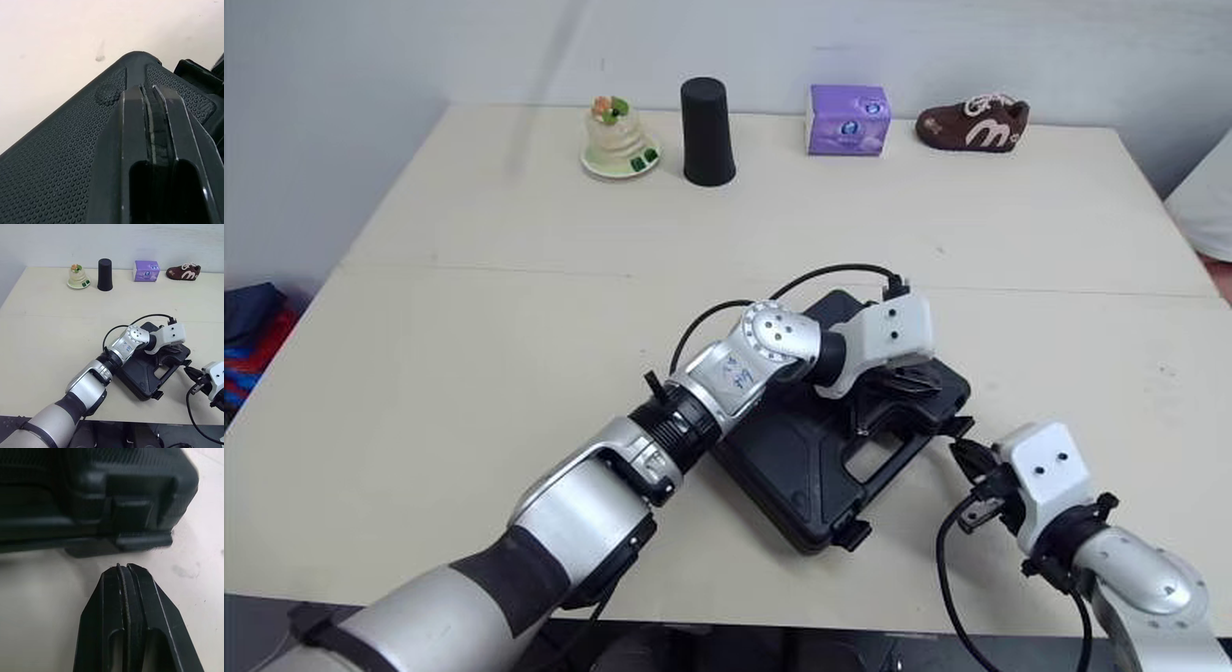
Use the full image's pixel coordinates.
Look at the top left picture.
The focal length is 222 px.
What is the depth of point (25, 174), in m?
0.105
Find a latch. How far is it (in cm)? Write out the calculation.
Pixel: (199, 74)
Edge pixels: (178, 64), (220, 89)
Span in the image = √((220 - 178)² + (89 - 64)²) = 49 px
Actual span ≈ 3.0 cm
Depth = focal length × actual span / span in the image = 222 × 3.0 / 49 = 13.6 cm
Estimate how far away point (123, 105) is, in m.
0.071
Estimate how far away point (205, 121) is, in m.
0.104
